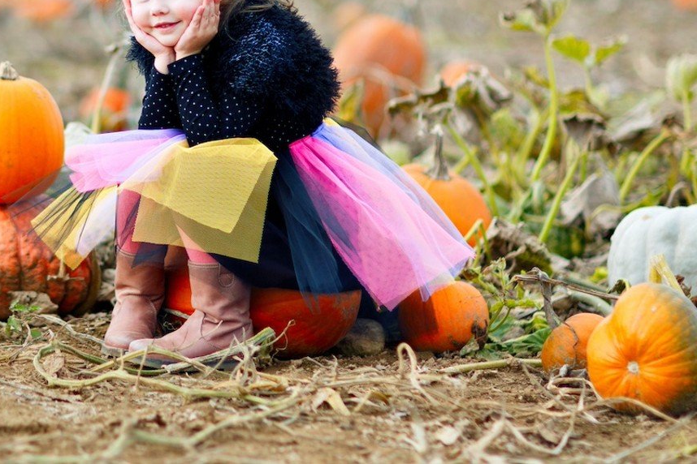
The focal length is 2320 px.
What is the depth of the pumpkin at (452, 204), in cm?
764.8
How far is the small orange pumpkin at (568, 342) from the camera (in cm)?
584.4
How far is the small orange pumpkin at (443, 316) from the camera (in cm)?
625.4
